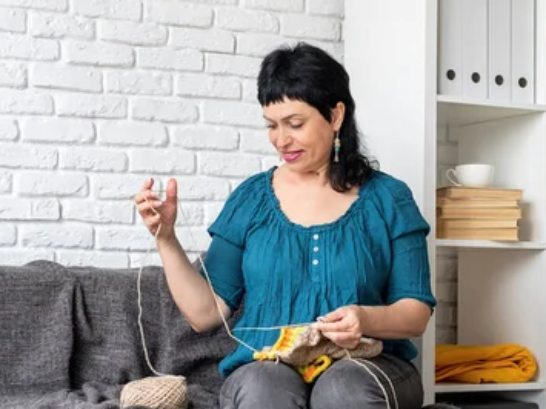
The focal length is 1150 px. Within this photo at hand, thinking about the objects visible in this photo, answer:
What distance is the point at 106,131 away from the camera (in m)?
3.13

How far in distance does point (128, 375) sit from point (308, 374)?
0.58 metres

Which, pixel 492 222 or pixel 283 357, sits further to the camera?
pixel 492 222

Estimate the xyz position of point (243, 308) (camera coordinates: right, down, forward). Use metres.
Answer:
(-0.07, 0.26, 2.85)

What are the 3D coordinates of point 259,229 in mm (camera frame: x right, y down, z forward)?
(-32, 59, 2660)

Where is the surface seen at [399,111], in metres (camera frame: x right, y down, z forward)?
(0.35, -0.26, 3.16)

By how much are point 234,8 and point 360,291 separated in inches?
44.2

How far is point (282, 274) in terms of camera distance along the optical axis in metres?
2.58

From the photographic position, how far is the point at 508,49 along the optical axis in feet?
10.7

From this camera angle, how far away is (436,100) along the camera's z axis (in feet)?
10.1

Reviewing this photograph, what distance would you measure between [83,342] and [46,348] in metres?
0.11

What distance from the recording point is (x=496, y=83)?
3235 millimetres

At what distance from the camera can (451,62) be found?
10.3ft

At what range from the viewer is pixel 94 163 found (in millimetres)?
3113

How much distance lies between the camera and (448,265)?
3651 mm

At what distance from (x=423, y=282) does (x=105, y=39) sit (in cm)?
114

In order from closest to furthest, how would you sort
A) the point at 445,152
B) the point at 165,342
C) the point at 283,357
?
1. the point at 283,357
2. the point at 165,342
3. the point at 445,152

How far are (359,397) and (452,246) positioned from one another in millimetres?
1128

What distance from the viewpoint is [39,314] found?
275 cm

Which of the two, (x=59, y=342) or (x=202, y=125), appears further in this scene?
(x=202, y=125)

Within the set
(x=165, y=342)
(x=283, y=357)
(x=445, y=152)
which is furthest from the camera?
(x=445, y=152)

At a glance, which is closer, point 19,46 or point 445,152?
point 19,46

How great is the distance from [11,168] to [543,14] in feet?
5.11
